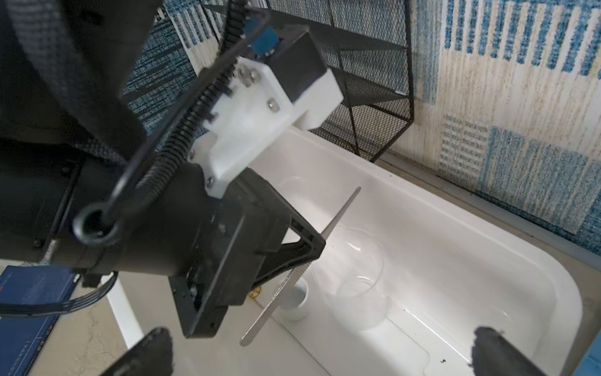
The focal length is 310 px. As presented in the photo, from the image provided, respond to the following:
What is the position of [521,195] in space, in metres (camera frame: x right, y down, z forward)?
(0.310, 0.009, 0.416)

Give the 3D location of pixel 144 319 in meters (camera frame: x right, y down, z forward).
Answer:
(-0.120, 0.095, 0.261)

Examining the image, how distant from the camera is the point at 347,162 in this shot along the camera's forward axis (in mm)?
321

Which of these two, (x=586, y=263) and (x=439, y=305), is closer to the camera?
(x=439, y=305)

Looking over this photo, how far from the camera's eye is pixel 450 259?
26.8 cm

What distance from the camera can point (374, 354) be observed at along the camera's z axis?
348 millimetres

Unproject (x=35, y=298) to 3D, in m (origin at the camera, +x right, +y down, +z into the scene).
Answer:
(-0.403, 0.156, 0.521)

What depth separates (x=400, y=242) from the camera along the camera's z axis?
1.026ft

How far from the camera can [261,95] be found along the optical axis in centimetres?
16.1

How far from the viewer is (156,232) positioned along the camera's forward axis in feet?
0.475

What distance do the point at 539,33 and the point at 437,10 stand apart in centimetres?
11.7

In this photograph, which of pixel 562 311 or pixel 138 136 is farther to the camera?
pixel 562 311

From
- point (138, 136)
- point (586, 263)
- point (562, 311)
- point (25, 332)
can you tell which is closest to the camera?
point (138, 136)

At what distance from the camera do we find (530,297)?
0.216m

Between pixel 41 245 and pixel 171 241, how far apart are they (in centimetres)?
4.5

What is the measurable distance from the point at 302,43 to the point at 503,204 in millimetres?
428

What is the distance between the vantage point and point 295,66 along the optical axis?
158 millimetres

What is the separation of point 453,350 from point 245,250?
294 millimetres

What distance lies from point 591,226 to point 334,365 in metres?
0.349

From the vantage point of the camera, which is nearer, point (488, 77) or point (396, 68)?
point (488, 77)

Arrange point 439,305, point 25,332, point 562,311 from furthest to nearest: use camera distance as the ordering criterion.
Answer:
point 25,332 > point 439,305 > point 562,311

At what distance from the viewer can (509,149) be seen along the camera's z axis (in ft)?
1.287

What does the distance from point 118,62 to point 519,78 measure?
399 mm
